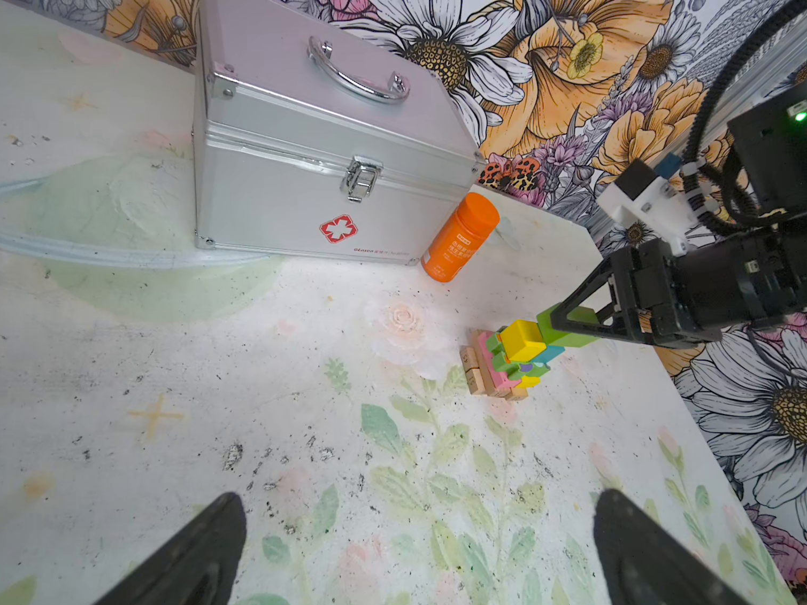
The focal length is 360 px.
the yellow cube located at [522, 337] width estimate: 1.6 inches
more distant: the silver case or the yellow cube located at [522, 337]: the yellow cube
